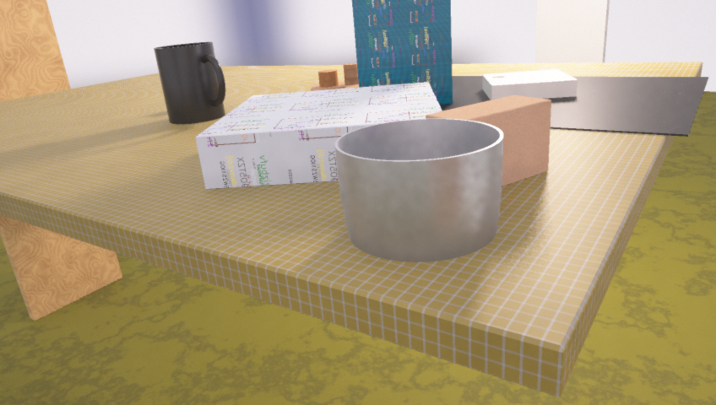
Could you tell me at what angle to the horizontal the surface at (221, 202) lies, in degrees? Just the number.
0
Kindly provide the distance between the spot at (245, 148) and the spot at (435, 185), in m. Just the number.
0.224
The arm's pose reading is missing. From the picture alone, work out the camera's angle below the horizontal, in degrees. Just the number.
21
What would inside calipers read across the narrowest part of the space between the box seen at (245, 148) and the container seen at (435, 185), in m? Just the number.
0.058
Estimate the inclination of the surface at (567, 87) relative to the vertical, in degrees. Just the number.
0
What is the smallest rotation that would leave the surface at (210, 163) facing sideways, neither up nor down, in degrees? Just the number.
0
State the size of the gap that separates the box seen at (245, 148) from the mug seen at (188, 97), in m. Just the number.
0.117
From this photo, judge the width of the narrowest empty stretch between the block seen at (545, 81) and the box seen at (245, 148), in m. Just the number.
0.130
